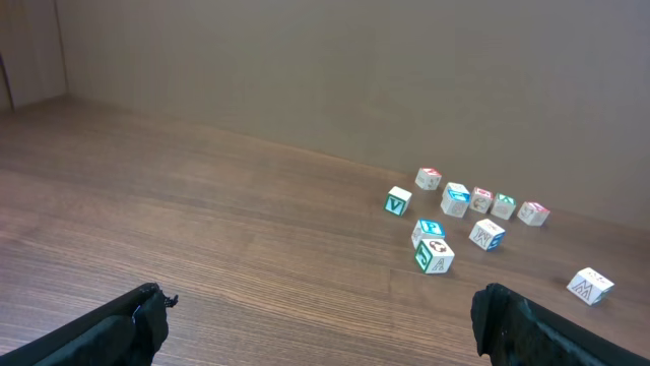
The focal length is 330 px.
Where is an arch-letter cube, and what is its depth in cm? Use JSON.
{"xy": [434, 254], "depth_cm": 37.7}
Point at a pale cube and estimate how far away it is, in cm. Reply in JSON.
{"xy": [533, 214], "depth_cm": 54.8}
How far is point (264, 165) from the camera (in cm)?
54.5
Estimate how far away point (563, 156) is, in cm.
58.3
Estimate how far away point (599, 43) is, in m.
0.494
